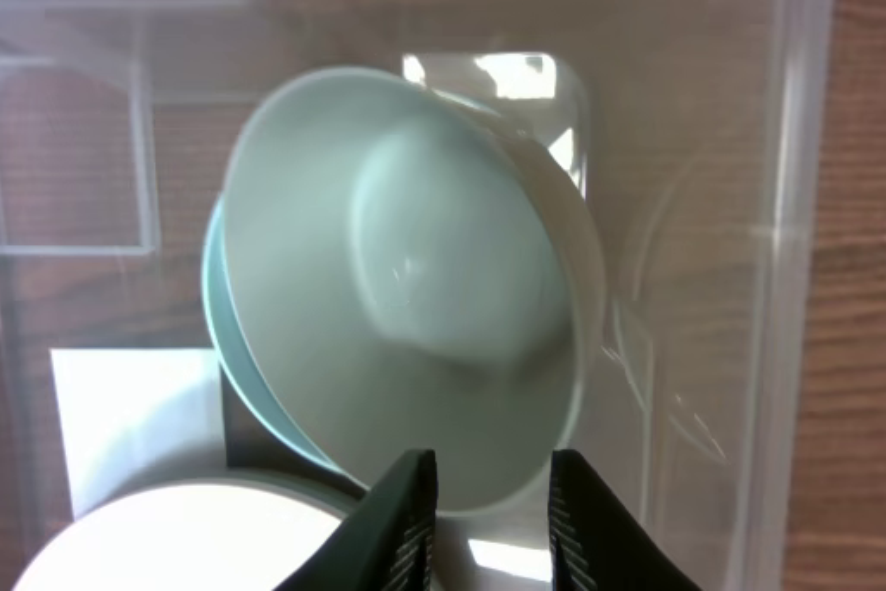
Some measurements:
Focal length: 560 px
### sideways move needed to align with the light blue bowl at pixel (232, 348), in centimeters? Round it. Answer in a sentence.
The arm's lateral step to align the jaws with the light blue bowl at pixel (232, 348) is 8 cm to the left.

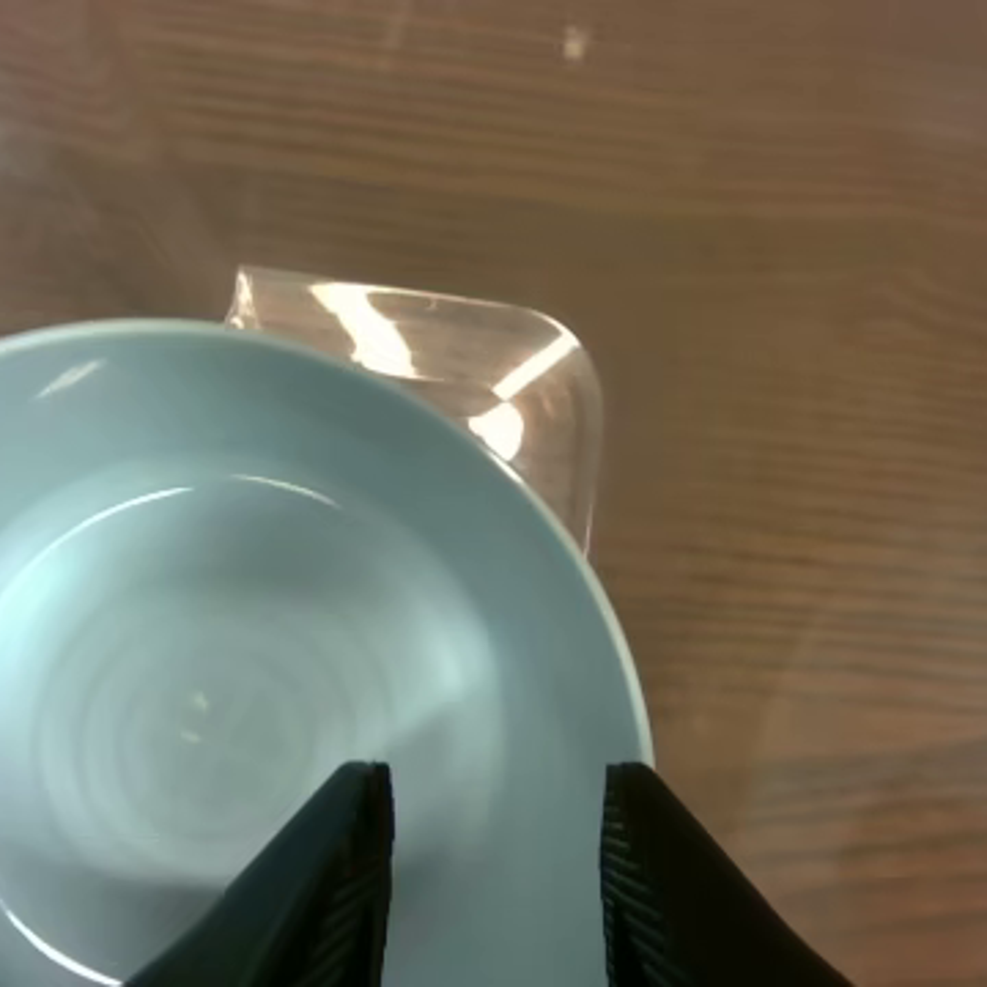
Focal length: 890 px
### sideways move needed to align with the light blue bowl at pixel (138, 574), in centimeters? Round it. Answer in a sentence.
The arm's lateral step to align the jaws with the light blue bowl at pixel (138, 574) is 5 cm to the left.

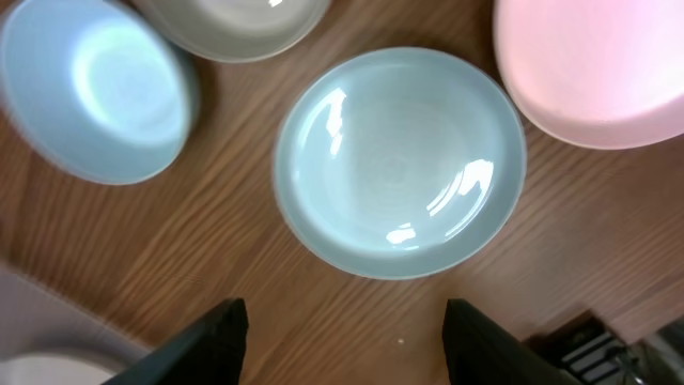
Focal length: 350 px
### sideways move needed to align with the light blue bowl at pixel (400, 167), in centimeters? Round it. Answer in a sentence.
The arm's lateral step to align the jaws with the light blue bowl at pixel (400, 167) is 5 cm to the right.

